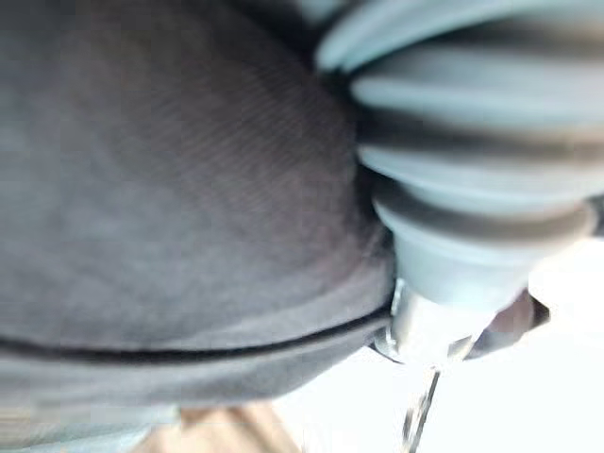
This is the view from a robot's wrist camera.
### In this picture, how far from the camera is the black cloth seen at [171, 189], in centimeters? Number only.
4.9

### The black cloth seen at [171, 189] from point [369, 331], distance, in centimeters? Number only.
7.3

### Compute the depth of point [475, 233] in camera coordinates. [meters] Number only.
0.060

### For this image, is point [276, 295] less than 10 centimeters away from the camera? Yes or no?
yes

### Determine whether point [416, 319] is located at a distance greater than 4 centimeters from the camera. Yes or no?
yes

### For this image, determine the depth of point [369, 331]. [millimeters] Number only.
92

